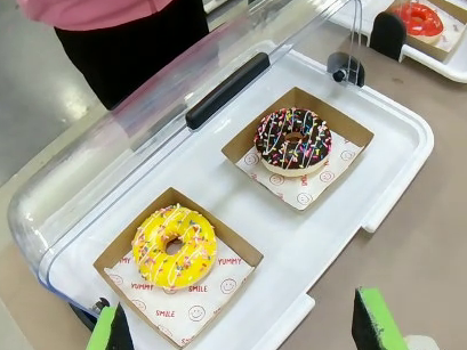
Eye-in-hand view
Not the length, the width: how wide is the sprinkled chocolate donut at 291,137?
About 9.0 centimetres.
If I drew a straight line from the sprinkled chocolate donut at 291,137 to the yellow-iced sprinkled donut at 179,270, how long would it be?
About 20.3 centimetres.
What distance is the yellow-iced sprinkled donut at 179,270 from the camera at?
About 42.2 centimetres.
